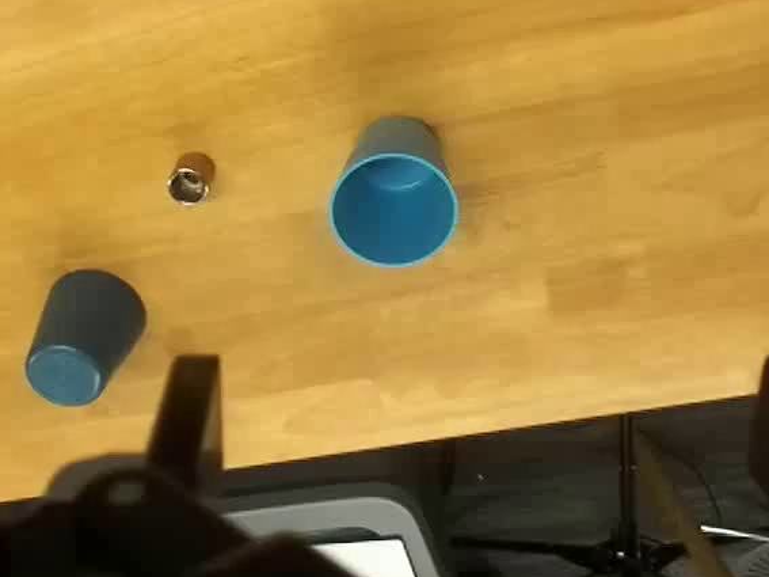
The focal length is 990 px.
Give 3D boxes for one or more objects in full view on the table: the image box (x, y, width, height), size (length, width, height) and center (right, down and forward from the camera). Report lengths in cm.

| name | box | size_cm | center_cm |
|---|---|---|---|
| small metal socket | [168, 152, 48, 54] | [2.6, 2.1, 6.5] | [-12.3, -8.1, 64.9] |
| blue cup | [330, 117, 128, 150] | [7.8, 7.5, 8.4] | [1.0, -6.9, 63.6] |

